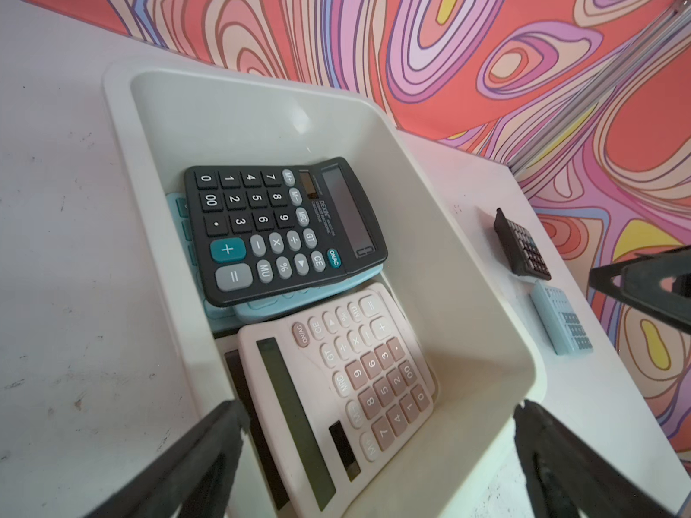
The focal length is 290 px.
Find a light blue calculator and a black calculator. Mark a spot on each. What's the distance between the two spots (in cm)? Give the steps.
Light blue calculator: pixel (226, 319), depth: about 21.0 cm
Black calculator: pixel (284, 223), depth: about 24.2 cm
Gap in the image plane: about 7.5 cm
Depth gap = 24.2 - 21.0 = 3.2 cm
Straight-line distance = sqrt(gap in the image plane^2 + depth gap^2) = sqrt(7.5^2 + 3.2^2) = 8.2 cm
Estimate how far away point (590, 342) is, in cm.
52.9
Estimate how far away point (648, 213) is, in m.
0.61
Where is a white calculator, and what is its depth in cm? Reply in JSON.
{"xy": [339, 378], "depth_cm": 21.3}
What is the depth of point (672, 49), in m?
0.59
